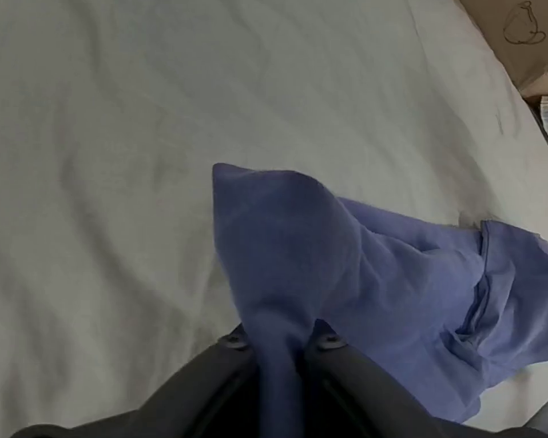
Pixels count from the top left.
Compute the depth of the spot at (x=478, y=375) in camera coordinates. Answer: Approximately 22.3 centimeters.
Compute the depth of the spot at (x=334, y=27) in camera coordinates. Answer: Approximately 32.6 centimeters.
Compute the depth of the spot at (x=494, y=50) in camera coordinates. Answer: Approximately 65.2 centimeters.
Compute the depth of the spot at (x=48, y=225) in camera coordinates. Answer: Approximately 15.0 centimeters.
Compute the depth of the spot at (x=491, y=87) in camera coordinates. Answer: Approximately 49.4 centimeters.
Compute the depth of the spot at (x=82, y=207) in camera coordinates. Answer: Approximately 16.1 centimeters.
